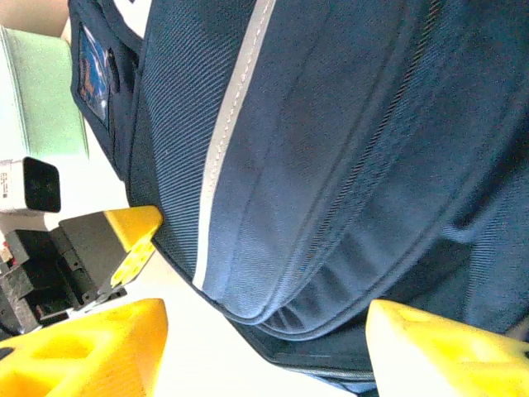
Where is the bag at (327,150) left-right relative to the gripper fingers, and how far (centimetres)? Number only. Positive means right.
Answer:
2.3
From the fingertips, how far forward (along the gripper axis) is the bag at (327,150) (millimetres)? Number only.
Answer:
52
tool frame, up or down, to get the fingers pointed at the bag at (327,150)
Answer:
up
